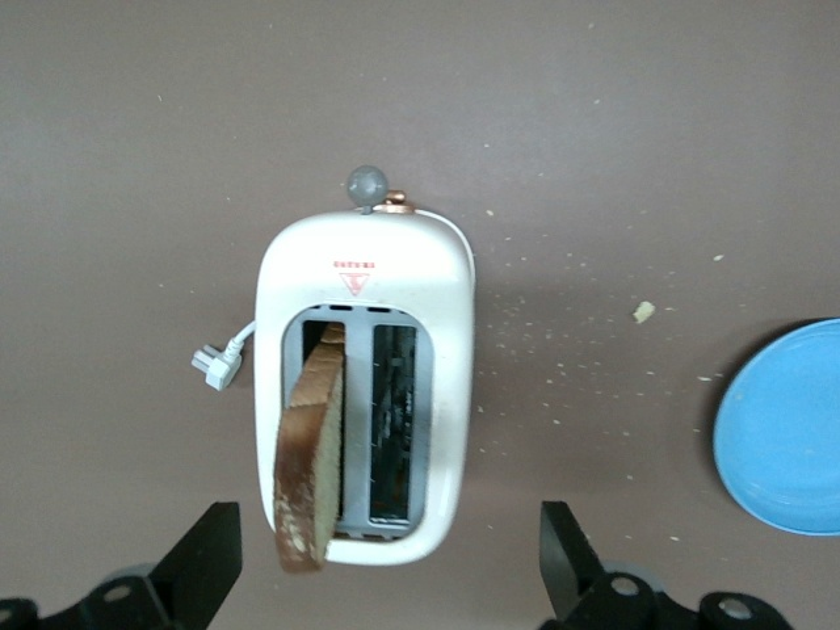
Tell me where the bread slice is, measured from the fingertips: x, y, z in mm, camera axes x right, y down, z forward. (-43, 3, 70)
